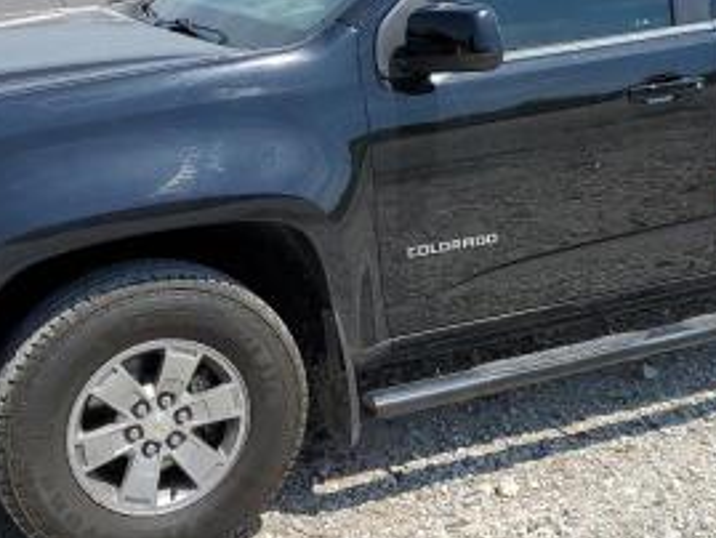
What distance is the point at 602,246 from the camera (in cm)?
398

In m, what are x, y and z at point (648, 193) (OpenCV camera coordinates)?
(0.87, -0.23, 3.99)

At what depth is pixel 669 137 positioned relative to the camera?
3.97m

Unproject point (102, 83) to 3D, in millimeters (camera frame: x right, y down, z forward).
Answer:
(-635, -464, 3426)

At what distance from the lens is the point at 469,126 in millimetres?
3694

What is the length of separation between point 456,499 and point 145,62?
1.55 m

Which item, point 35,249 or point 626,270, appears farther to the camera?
point 626,270

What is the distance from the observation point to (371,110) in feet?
11.8

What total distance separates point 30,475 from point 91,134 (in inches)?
32.7

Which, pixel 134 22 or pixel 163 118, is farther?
pixel 134 22

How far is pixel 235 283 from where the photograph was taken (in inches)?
140

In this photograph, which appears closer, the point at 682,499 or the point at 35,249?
the point at 35,249

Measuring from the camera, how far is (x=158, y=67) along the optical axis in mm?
3500

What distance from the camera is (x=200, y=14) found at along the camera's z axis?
421cm

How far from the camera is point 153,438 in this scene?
11.5ft

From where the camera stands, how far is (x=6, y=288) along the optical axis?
11.5 feet

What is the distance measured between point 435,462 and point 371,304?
0.78 metres

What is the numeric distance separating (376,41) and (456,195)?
480 millimetres

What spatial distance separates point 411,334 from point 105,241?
0.92 m

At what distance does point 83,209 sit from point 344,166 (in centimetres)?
68

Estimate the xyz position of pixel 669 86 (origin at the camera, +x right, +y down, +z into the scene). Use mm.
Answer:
(925, -541, 3928)
